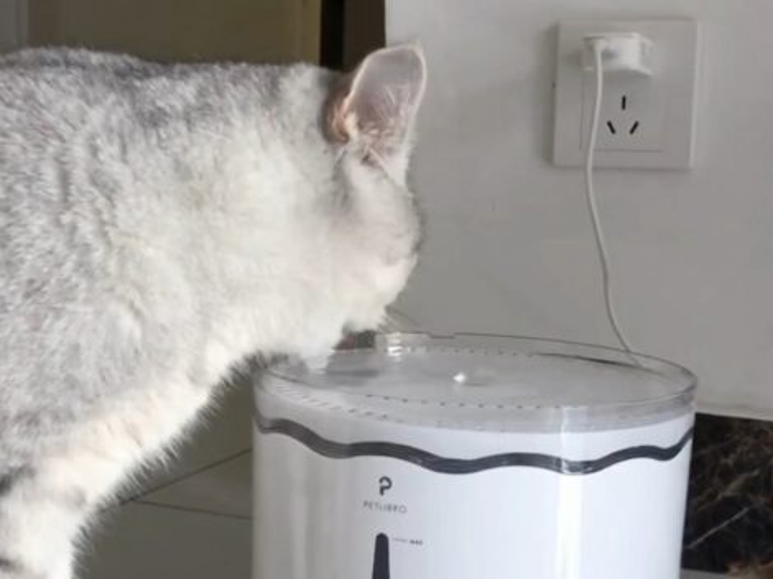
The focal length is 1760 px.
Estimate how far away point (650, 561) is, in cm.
78.8
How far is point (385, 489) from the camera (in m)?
0.748
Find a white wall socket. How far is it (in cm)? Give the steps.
Location: (627, 99)
Endpoints: (553, 157), (696, 46)
Size in pixels = √((696 − 553)² + (157 − 46)²) = 181 px
Actual size ≈ 10.3 cm
Distance from the camera = focal length × actual size ÷ size in pixels = 1760 × 10.3 ÷ 181 = 100.2 cm
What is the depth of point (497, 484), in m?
0.742
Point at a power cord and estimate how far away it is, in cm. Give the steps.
Location: (594, 196)
Endpoints: (591, 38), (630, 357)
Size in pixels = √((630 − 591)² + (357 − 38)²) = 321 px
Actual size ≈ 17.9 cm
Distance from the camera = focal length × actual size ÷ size in pixels = 1760 × 17.9 ÷ 321 = 98.1 cm
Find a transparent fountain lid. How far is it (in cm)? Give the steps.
Location: (487, 384)
Endpoints: (260, 377), (691, 390)
Size in pixels = √((691 − 260)² + (390 − 377)²) = 431 px
Actual size ≈ 20.4 cm
Distance from the camera = focal length × actual size ÷ size in pixels = 1760 × 20.4 ÷ 431 = 83.3 cm
